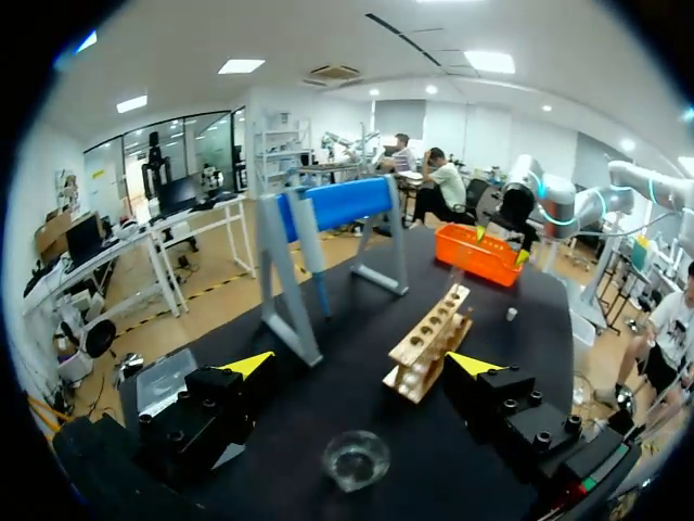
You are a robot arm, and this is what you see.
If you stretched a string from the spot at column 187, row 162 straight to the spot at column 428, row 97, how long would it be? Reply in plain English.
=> The direct distance between the spot at column 187, row 162 and the spot at column 428, row 97 works out to 576.9 cm.
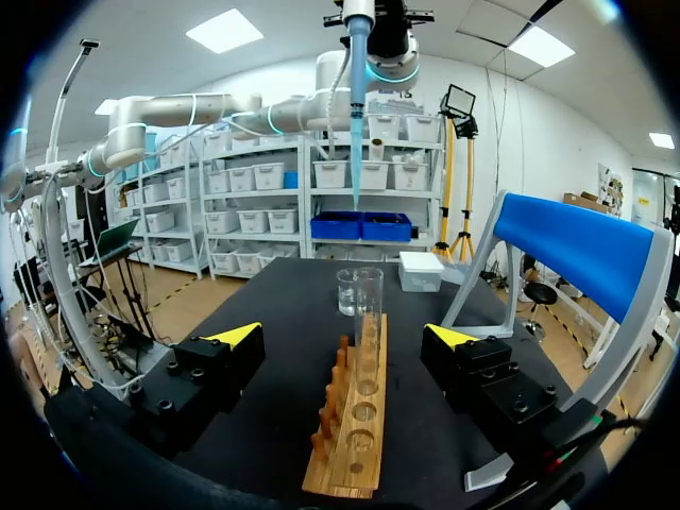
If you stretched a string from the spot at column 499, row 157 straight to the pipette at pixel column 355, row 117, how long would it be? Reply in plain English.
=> The direct distance between the spot at column 499, row 157 and the pipette at pixel column 355, row 117 works out to 273.9 cm.
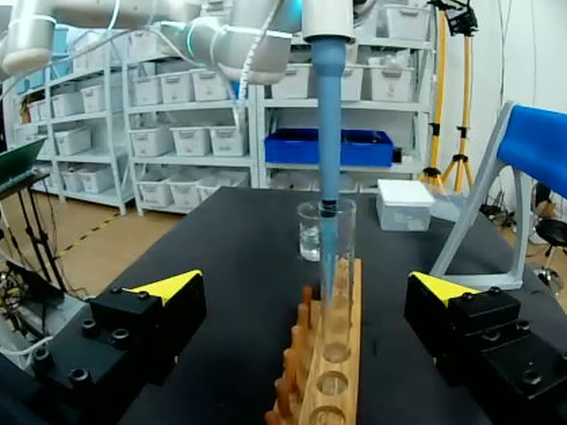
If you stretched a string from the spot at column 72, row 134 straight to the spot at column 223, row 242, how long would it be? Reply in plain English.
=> The direct distance between the spot at column 72, row 134 and the spot at column 223, row 242 works out to 297.8 cm.
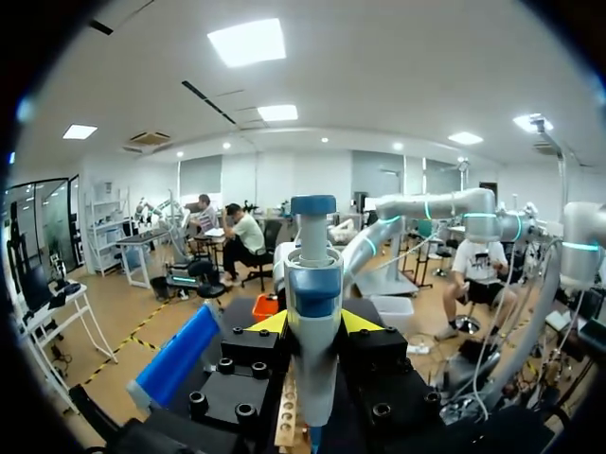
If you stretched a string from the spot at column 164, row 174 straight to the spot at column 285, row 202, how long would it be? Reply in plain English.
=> The direct distance between the spot at column 164, row 174 and the spot at column 285, row 202 works out to 408.0 cm.
